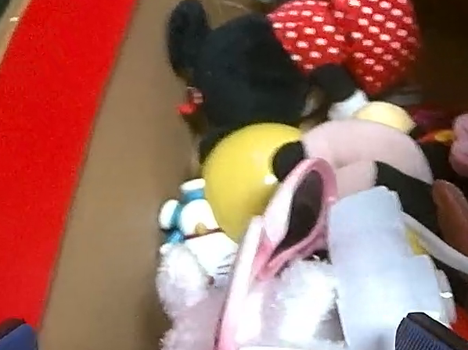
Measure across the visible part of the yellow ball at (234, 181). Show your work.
True size ≈ 7.7 cm
Edge pixels: (214, 216), (269, 123)
Apparent size = sqrt((269 - 214)^2 + (216 - 123)^2) = 108 px
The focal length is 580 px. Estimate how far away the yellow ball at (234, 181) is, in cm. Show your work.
Distance = focal length * true size / apparent size = 580 * 7.7 / 108 = 41.4 cm
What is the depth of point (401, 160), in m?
0.295
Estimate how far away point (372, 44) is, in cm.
41.4
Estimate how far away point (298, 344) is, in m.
0.184
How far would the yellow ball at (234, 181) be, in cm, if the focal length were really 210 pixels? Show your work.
Distance = focal length * true size / apparent size = 210 * 7.7 / 108 = 15.0 cm
